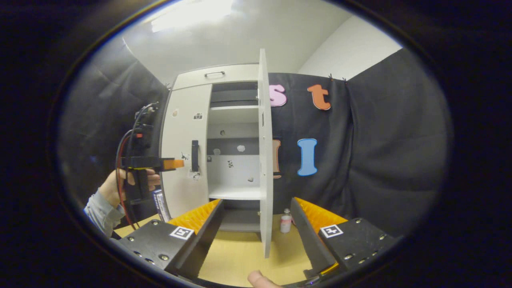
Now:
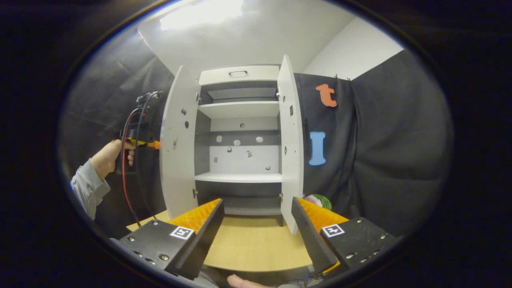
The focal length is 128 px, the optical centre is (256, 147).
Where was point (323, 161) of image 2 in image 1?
[314, 170]
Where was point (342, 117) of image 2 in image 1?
[336, 121]
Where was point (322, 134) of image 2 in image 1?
[313, 141]
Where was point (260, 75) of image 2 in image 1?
[238, 76]
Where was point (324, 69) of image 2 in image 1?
[319, 69]
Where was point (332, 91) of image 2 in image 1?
[325, 92]
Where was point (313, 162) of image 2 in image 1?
[302, 172]
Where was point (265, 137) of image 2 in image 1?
[247, 145]
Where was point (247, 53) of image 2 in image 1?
[237, 54]
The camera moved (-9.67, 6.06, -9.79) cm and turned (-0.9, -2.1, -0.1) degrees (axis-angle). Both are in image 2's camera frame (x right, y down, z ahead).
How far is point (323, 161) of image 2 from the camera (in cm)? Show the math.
In image 1: (314, 170)
Lens distortion: too large to triangulate
Depth by eye: about 102.0 cm
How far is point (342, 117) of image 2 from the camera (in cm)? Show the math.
In image 1: (336, 121)
Lens distortion: too large to triangulate
Depth by eye: about 98.2 cm
